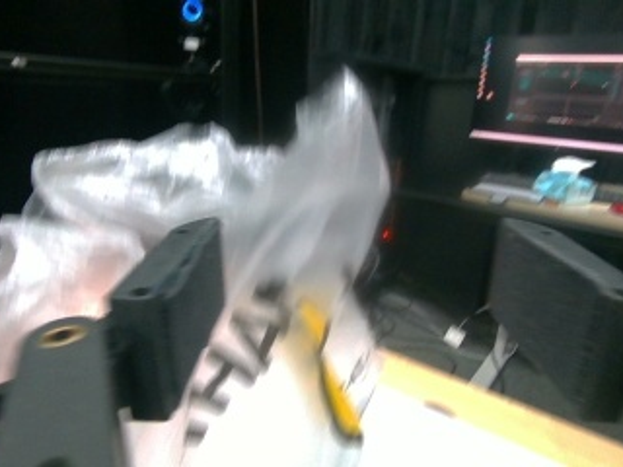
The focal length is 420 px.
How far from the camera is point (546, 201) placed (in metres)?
1.17

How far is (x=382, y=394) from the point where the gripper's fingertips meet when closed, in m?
0.41

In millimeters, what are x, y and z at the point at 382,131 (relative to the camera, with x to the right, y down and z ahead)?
(340, -488, 2010)

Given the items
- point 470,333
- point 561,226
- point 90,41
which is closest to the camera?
point 561,226

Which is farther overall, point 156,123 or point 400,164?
point 400,164

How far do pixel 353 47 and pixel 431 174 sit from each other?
80.7 cm

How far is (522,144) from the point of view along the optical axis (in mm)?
1477

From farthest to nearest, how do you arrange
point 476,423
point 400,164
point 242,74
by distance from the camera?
point 400,164 → point 242,74 → point 476,423

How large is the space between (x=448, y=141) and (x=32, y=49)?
63.46 inches

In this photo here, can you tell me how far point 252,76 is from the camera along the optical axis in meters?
1.55

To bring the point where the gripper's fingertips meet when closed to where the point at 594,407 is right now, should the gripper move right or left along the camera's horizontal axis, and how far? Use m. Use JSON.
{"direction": "right", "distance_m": 0.038}

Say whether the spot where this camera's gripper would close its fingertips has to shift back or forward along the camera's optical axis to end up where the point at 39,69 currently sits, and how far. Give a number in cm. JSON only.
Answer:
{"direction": "forward", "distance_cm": 102.0}

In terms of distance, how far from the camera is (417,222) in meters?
2.04

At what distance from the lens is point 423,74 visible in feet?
6.50

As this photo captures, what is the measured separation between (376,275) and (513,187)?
38.22 inches

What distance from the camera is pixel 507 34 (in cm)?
183.3

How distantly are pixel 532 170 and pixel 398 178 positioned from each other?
627 mm

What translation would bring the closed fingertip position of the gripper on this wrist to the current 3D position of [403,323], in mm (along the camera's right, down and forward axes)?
(404, 398, 1775)

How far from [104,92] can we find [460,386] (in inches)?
49.51

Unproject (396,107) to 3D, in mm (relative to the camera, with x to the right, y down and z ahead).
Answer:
(409, -605, 2023)

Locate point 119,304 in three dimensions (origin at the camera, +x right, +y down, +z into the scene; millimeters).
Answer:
(-31, 12, 69)

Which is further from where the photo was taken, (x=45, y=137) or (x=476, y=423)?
(x=45, y=137)

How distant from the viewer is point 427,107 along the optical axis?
1999 millimetres

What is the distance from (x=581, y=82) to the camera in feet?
4.41

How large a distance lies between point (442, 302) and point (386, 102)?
0.98 metres

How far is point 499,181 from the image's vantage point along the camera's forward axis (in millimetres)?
1359

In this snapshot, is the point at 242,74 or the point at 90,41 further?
the point at 242,74
